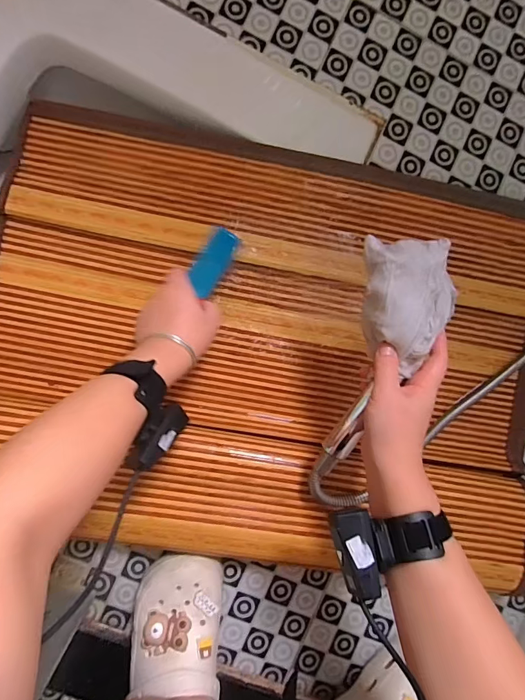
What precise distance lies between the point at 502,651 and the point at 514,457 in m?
0.335

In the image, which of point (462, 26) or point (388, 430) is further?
point (462, 26)

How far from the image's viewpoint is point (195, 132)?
1.819 ft

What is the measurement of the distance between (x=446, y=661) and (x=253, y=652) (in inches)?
13.06

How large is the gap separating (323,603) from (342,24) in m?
0.781

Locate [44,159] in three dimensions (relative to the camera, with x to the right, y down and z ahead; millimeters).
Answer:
(-268, -234, 515)

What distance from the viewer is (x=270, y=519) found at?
47.3cm

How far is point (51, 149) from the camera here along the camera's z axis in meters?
0.518

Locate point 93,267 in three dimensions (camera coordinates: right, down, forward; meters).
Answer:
(-0.212, -0.103, 0.520)

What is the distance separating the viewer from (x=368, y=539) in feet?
1.087

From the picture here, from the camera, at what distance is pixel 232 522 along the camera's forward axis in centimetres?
47.0

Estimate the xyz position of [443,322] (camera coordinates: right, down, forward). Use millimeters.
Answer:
(177, -26, 385)

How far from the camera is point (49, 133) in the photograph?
20.54 inches

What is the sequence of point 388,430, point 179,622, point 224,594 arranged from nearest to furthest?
1. point 388,430
2. point 179,622
3. point 224,594

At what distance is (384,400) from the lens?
359 mm

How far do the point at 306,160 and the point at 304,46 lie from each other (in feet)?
0.514

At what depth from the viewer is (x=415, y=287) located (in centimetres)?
36.5

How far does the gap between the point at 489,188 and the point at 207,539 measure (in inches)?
23.74

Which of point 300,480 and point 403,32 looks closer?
point 300,480

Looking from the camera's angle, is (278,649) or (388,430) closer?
(388,430)

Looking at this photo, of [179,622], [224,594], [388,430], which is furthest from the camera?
[224,594]

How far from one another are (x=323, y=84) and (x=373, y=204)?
0.581ft

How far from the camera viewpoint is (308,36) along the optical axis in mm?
543
